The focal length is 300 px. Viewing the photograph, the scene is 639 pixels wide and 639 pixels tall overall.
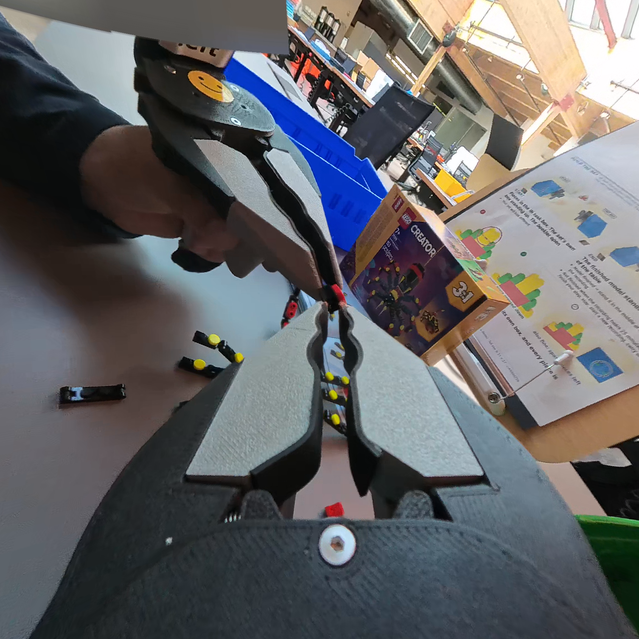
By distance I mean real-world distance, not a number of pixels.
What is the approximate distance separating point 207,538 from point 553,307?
399 mm

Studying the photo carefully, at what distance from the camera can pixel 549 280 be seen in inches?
13.47

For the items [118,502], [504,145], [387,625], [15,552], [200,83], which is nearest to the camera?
[387,625]

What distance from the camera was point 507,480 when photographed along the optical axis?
0.060 metres

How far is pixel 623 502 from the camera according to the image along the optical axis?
1332 millimetres

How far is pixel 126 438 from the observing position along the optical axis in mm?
173

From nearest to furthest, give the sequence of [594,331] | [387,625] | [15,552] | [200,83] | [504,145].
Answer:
[387,625] → [15,552] → [200,83] → [594,331] → [504,145]

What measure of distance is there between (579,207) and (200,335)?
0.451 metres

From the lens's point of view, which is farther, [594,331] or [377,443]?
[594,331]

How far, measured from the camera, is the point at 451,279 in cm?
30.0

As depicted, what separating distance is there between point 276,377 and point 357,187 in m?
0.404

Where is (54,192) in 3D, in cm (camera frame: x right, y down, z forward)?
(-19.0, -9.1, 23.8)

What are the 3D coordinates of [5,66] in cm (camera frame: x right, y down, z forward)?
(-20.0, -16.1, 21.7)

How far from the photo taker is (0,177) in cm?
24.4

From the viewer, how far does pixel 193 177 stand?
157 mm

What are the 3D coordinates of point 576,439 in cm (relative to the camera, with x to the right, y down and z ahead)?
(24.8, 11.6, 27.4)

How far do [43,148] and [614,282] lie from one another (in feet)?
1.685

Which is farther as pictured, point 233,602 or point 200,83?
point 200,83

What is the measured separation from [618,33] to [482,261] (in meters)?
8.035

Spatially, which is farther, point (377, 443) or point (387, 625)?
point (377, 443)

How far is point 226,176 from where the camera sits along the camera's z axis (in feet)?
0.527

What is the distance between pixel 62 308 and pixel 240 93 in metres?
0.179

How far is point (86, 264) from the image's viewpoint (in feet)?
0.771
